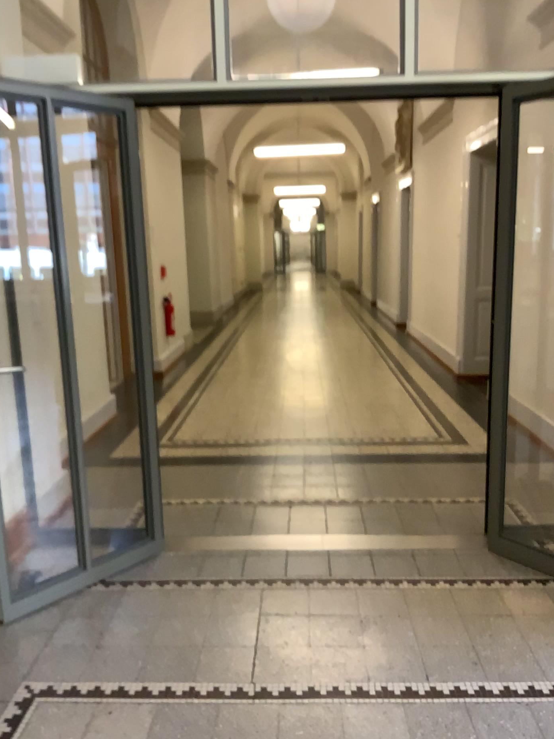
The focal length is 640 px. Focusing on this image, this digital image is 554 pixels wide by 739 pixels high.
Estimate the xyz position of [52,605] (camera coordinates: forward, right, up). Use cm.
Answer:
(276, -96, -100)

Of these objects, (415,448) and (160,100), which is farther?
(415,448)

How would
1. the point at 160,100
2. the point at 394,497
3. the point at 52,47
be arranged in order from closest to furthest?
1. the point at 160,100
2. the point at 394,497
3. the point at 52,47

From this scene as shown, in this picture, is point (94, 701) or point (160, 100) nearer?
point (94, 701)

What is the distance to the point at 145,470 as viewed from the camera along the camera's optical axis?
3071 millimetres

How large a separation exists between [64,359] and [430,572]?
198 centimetres

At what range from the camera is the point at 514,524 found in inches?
133

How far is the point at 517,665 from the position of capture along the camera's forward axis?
2.29 m

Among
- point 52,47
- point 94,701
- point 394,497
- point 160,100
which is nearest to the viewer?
point 94,701

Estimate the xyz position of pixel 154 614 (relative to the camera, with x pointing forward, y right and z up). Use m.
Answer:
(2.67, -0.50, -1.01)

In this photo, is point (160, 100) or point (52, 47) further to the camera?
point (52, 47)

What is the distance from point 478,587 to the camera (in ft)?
9.23

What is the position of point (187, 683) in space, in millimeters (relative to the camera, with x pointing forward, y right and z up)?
(2248, -310, -1086)

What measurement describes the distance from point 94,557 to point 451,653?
1.60m

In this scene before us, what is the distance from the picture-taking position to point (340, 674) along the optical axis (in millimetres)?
2272

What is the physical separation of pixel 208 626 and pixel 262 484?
1565 mm

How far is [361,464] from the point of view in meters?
4.42

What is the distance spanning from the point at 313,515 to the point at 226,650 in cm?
129

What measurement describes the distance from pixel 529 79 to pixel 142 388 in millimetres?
2143

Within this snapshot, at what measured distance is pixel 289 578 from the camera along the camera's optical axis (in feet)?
9.59

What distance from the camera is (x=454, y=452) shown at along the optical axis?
455 centimetres

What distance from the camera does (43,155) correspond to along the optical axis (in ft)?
9.04

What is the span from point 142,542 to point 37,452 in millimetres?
810
